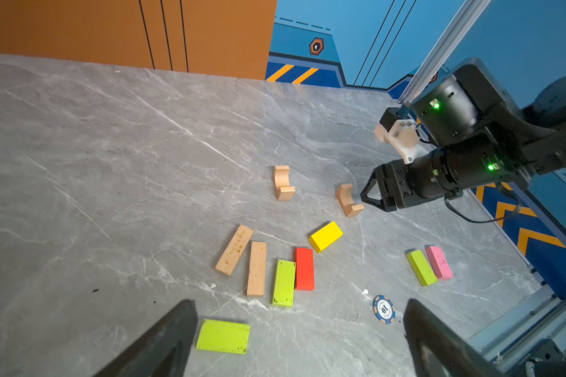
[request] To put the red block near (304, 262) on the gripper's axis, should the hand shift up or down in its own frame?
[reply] down
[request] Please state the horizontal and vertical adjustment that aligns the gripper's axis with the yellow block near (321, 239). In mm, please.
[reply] right by 42, down by 162
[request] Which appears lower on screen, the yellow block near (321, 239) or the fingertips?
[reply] the fingertips
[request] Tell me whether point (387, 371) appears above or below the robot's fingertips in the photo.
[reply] below
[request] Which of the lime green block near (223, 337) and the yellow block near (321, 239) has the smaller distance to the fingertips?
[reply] lime green block
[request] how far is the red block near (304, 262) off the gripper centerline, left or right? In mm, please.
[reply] right by 11
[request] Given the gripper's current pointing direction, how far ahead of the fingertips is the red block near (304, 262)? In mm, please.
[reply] 205
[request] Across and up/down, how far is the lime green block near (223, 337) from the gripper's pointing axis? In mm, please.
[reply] left by 94, down by 189
